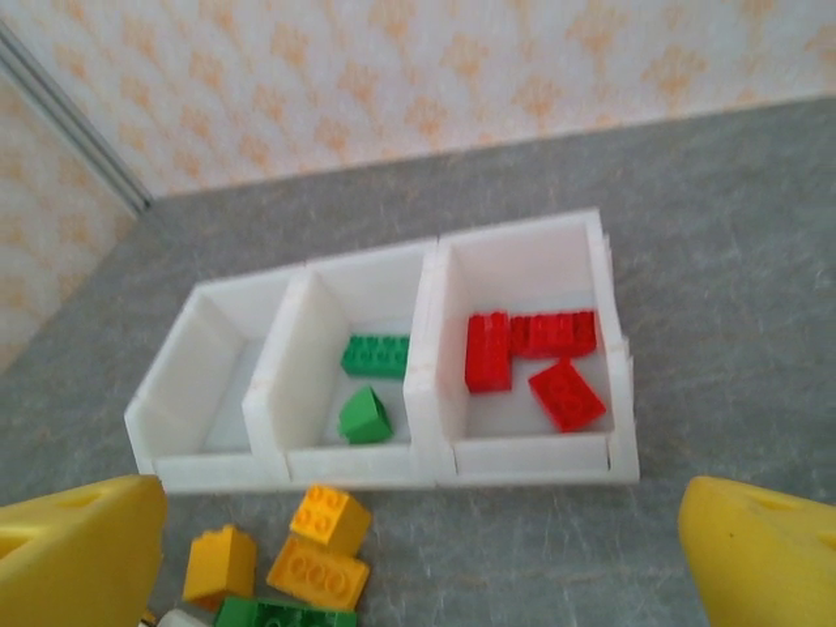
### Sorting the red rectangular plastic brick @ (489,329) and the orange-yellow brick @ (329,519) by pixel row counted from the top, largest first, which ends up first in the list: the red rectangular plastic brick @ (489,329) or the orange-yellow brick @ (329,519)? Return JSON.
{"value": "the orange-yellow brick"}

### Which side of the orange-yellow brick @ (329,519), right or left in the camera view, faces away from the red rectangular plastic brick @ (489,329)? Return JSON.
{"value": "left"}

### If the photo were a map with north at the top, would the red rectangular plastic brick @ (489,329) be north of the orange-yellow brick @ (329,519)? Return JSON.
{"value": "yes"}

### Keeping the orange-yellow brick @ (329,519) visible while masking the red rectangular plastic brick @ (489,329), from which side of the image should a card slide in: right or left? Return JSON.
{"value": "right"}

